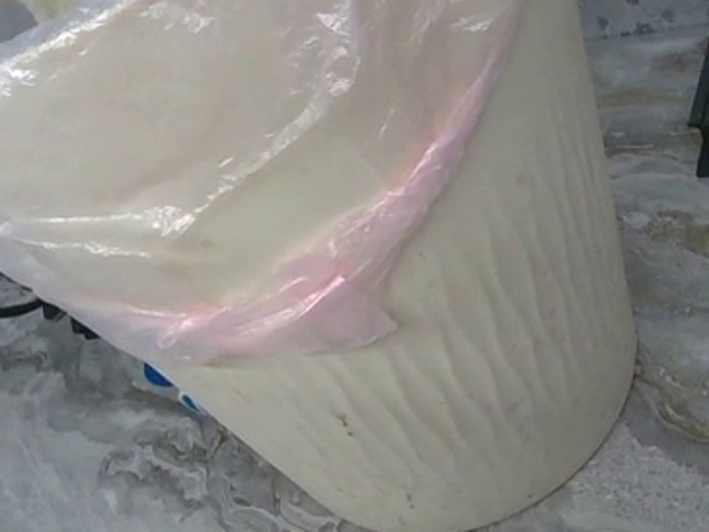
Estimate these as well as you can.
### Which is farther away in this picture, the surface at (410, 412) or the surface at (28, 20)? Answer in a sentence.
The surface at (28, 20) is further.

### Where along the depth axis is the surface at (620, 394), counting from the camera? Answer in a sentence.
It's roughly 37.2 centimetres from the lens.

### Tell me the distance between the camera and the surface at (174, 78). Tell me briefly.
Estimated at 17.2 centimetres.

### Compute the depth of the surface at (123, 357) in camera coordinates. Tell me briefly.
60.2 centimetres.

### how far away is the surface at (254, 39) from the camera in this shot
Answer in a sentence.
The camera is 17.1 centimetres from the surface at (254, 39).

### Please tell me the depth of the surface at (256, 384) as seen from the camera. Tell me briefly.
27.2 centimetres or so.

